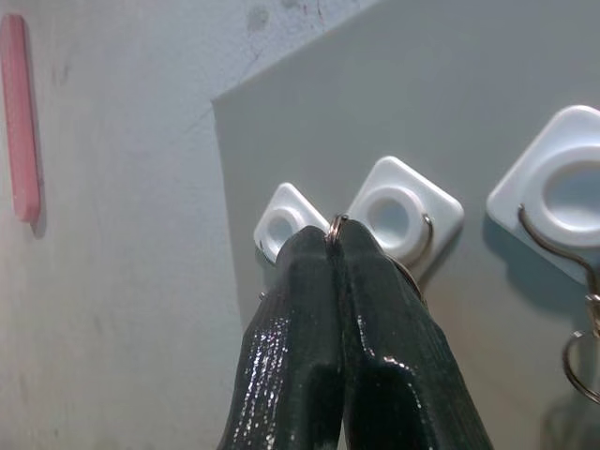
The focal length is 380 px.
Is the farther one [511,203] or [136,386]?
[136,386]

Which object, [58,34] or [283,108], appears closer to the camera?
[283,108]

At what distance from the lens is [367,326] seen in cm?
6.1

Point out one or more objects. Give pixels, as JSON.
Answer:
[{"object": "thin metal key ring", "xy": [335, 222]}]

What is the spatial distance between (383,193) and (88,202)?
1.197ft

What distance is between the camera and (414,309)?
0.07m

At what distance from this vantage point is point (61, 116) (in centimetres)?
44.3

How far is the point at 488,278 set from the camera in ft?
0.43

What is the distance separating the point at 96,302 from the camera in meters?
0.41

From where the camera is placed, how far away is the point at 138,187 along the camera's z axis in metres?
0.32

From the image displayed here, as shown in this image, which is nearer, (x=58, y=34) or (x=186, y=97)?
(x=186, y=97)

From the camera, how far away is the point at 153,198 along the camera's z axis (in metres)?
0.31

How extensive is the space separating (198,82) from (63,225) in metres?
0.33

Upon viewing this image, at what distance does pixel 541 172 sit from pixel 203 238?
20.7cm

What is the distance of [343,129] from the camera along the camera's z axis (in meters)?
0.17

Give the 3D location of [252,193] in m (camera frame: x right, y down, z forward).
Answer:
(-0.027, -0.016, 0.218)

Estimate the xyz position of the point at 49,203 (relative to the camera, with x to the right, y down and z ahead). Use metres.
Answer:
(-0.331, -0.022, 0.498)

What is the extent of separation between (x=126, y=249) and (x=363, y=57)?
287mm
